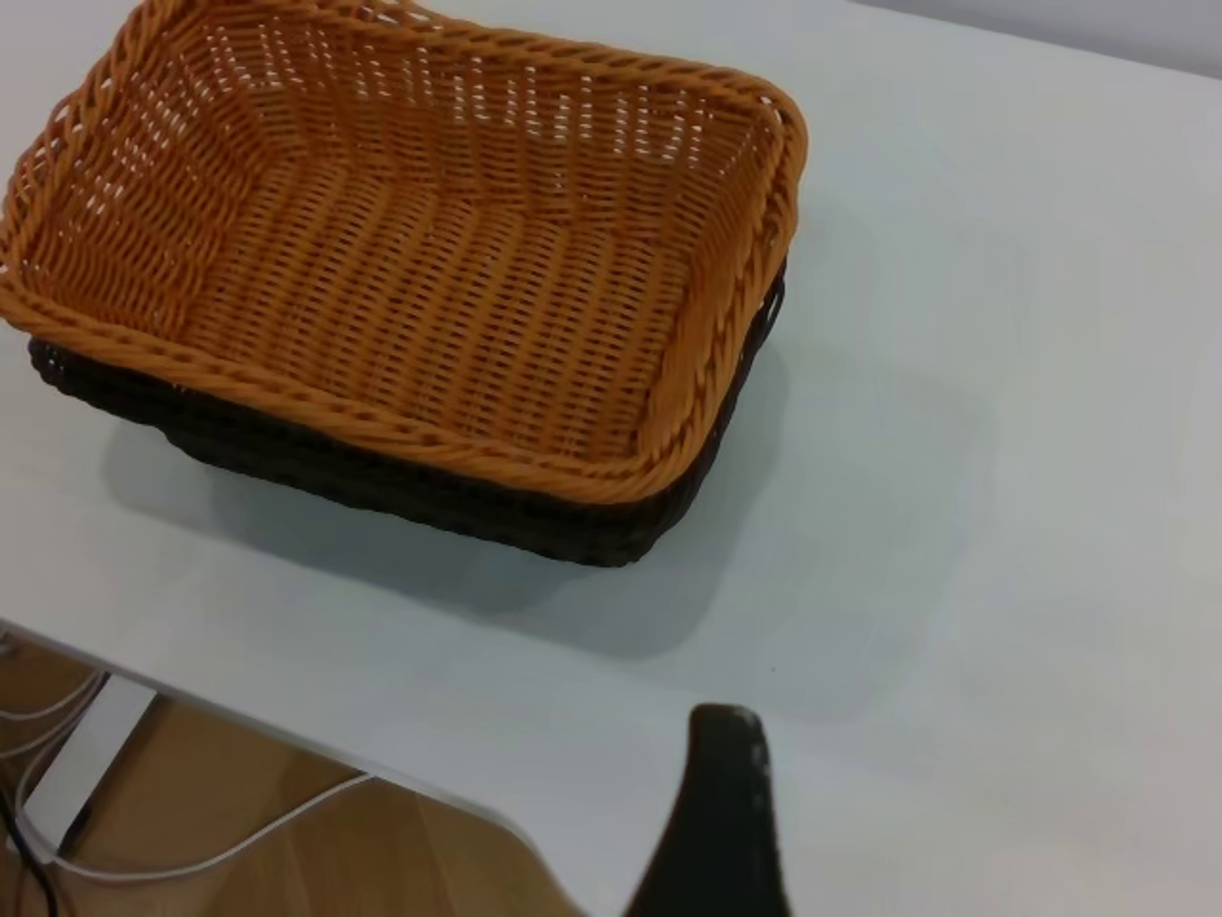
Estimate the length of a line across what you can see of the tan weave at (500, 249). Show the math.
Physical size ~ 31.5 cm
Opposite edges: (37, 142), (755, 309)
Size in pixels = sqrt((755 - 37)**2 + (309 - 142)**2) = 737 px
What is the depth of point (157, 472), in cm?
57.0
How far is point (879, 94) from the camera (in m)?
0.702
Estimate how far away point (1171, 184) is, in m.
0.651
